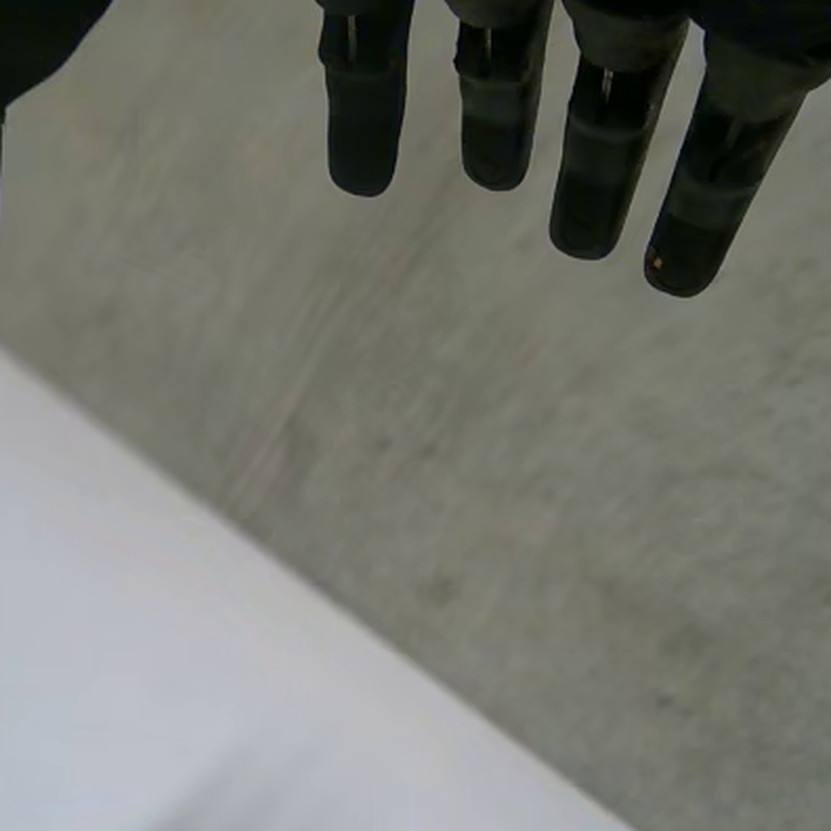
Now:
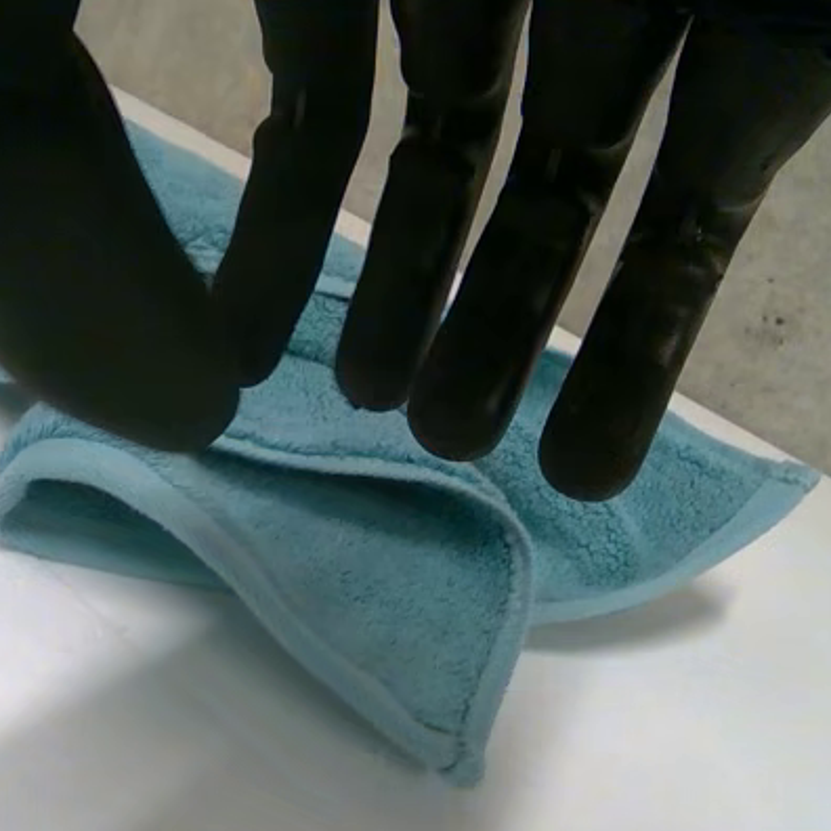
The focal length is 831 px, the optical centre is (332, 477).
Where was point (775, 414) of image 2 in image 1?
[440, 657]
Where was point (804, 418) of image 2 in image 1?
[461, 663]
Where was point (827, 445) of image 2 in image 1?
[477, 686]
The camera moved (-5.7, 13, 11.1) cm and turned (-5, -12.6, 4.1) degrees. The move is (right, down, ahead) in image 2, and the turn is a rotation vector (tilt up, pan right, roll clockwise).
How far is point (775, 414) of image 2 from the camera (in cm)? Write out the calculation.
In image 1: (440, 657)
Lens distortion: small
Corrected for the turn = (440, 657) rotated by (5, 12.6, -4.1) degrees = (642, 575)
Disparity in y = 575 − 414 = 161 px
Pixels from centre = 575 − 477 = 98 px
Depth = (focal length × move down − pixels from centre × move ahead) / disparity = (831 × 13 − 98 × 11.1) / 161 = (10803 − 1087.8) / 161 = 9715.2 / 161 = 60.3 cm
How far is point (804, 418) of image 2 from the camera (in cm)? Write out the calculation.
In image 1: (461, 663)
Lens distortion: small
Corrected for the turn = (461, 663) rotated by (5, 12.6, -4.1) degrees = (666, 580)
Disparity in y = 580 − 418 = 162 px
Pixels from centre = 580 − 477 = 103 px
Depth = (focal length × move down − pixels from centre × move ahead) / disparity = (831 × 13 − 103 × 11.1) / 162 = (10803 − 1143.3) / 162 = 9659.7 / 162 = 59.6 cm
